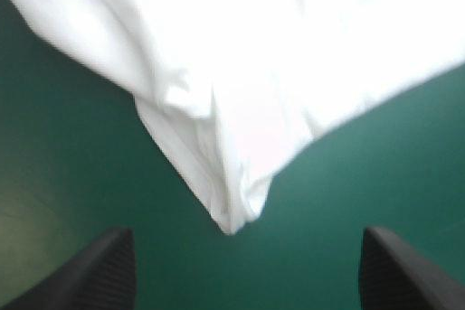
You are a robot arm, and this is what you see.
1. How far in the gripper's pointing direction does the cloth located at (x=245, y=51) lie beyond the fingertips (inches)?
4.9 in
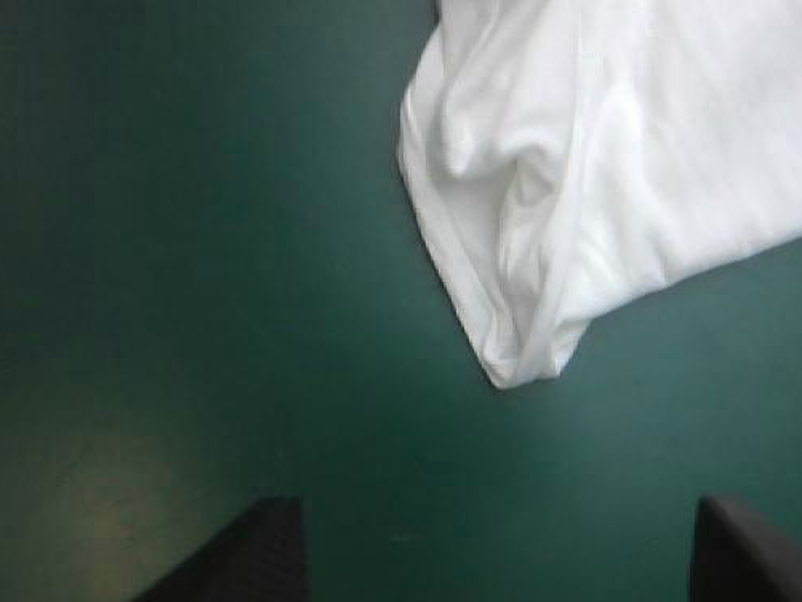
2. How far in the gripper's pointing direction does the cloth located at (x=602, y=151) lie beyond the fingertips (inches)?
7.1 in
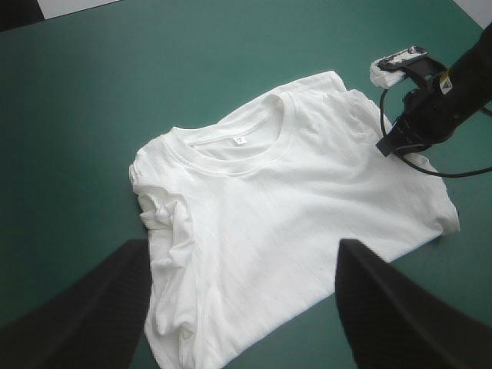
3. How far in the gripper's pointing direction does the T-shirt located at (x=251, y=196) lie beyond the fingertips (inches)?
13.6 in
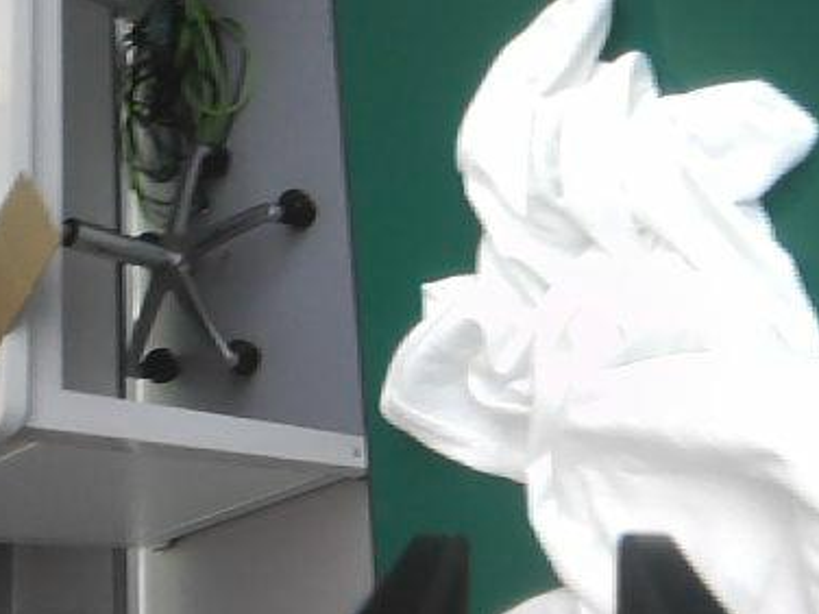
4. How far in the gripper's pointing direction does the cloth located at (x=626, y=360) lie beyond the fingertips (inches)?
10.3 in
